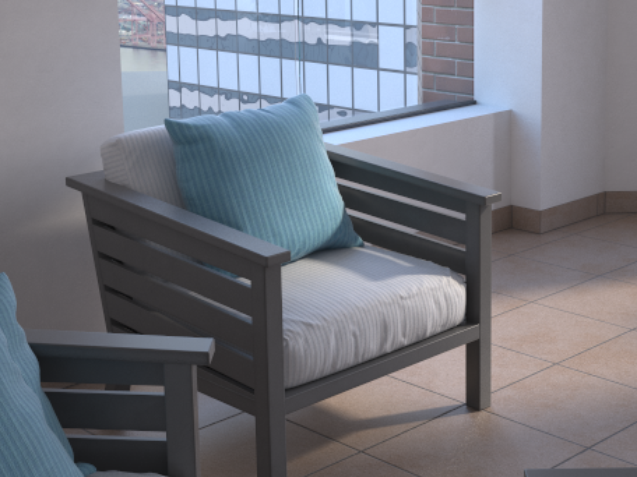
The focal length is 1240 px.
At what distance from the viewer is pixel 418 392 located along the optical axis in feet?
11.4

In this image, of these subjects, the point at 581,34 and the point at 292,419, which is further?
the point at 581,34

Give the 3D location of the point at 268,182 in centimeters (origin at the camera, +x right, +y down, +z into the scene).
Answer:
(-13, -15, 319)

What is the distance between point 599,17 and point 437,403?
2.28m

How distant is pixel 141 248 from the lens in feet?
10.1

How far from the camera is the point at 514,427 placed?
3.24m

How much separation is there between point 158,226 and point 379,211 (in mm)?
763

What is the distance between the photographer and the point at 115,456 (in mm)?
2237

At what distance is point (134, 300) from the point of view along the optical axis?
3230 mm

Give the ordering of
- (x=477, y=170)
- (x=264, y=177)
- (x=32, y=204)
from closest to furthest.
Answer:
(x=264, y=177) → (x=32, y=204) → (x=477, y=170)

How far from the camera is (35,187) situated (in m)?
3.40

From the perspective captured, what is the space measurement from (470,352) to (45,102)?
1324mm

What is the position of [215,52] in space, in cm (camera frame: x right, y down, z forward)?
(-35, -63, 416)

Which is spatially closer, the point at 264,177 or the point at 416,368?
the point at 264,177

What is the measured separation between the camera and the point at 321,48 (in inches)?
176

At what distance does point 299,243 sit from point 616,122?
2.42m

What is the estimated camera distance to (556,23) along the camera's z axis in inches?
190

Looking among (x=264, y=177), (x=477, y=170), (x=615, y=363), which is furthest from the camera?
(x=477, y=170)

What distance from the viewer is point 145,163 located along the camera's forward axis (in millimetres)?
3200

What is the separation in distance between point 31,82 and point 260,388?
1.11 meters

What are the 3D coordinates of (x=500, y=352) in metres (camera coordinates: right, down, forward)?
(0.55, 0.34, 3.76)

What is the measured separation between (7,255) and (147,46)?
3.04 ft
